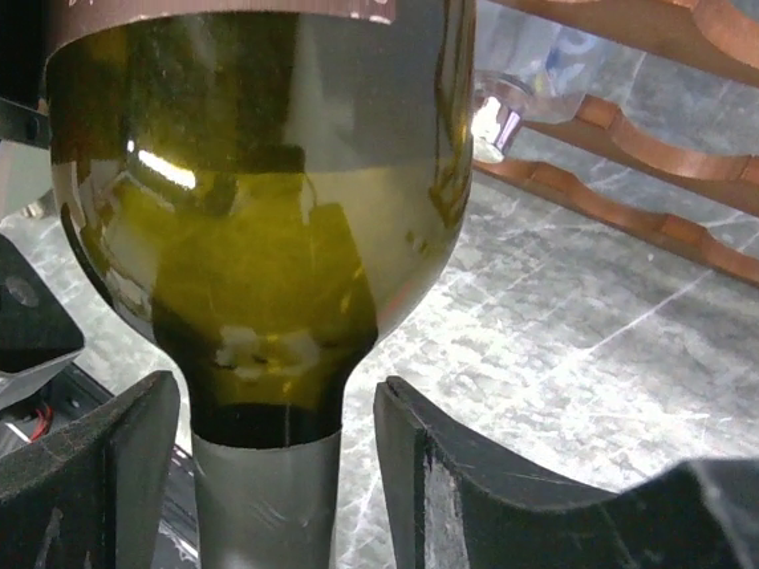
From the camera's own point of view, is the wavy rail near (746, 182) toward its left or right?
right
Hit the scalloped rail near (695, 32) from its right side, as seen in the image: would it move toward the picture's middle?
yes
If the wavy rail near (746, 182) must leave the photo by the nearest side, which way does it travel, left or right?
right
